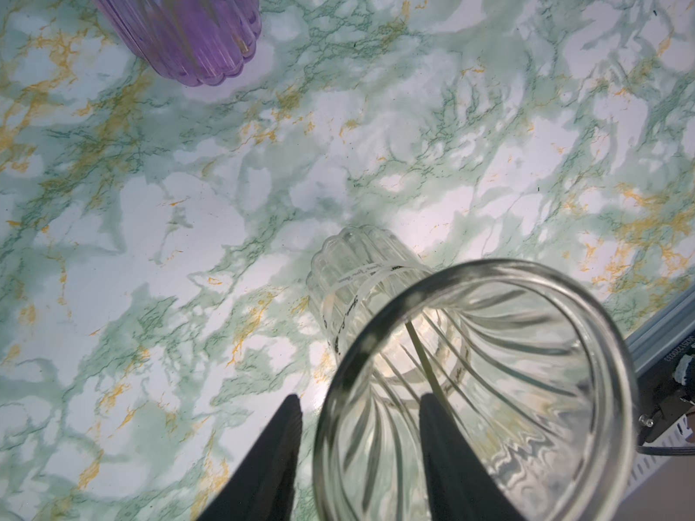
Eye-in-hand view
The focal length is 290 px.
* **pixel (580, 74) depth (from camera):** 304 mm
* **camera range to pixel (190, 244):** 264 mm
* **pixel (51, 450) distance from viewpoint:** 268 mm
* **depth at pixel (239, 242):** 271 mm
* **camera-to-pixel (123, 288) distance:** 260 mm
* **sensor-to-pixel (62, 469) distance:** 272 mm
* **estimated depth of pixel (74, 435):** 270 mm
